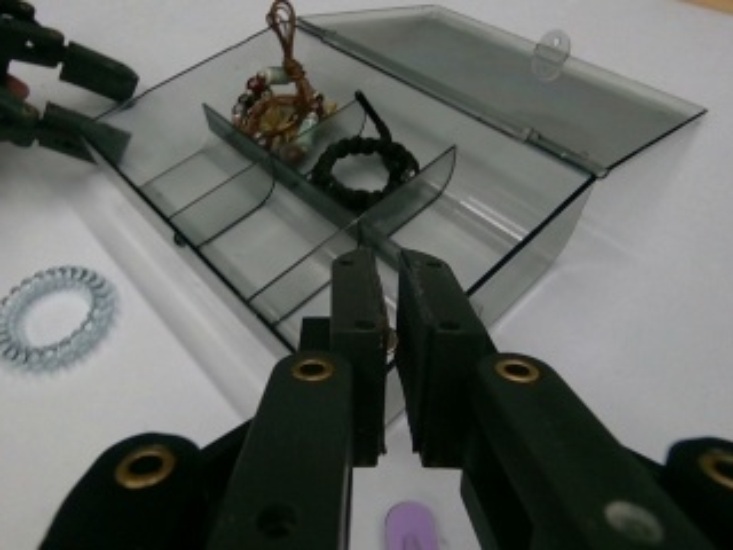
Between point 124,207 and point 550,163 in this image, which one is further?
point 124,207

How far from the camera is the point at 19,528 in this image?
0.161 metres

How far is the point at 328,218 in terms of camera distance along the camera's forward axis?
21.8 centimetres

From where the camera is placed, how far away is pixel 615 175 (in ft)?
0.789

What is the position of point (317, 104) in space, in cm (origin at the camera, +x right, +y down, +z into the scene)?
(-2.6, -8.9, 25.8)

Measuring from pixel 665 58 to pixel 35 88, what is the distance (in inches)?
15.54

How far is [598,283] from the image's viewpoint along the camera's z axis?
20.5 cm

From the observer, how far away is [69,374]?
0.194m

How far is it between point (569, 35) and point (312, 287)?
241 mm

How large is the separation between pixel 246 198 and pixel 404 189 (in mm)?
75

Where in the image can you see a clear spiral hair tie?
(51,315)

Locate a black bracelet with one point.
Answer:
(363,166)

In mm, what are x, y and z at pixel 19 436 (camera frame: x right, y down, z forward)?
(-130, 60, 179)

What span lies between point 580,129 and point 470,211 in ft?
0.278

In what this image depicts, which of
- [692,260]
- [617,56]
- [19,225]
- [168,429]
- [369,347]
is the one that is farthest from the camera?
[617,56]

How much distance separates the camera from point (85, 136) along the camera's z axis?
212mm

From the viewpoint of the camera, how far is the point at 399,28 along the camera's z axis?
1.093 ft

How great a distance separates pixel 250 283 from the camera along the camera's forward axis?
0.214 meters

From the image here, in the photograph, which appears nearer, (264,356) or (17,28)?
(264,356)
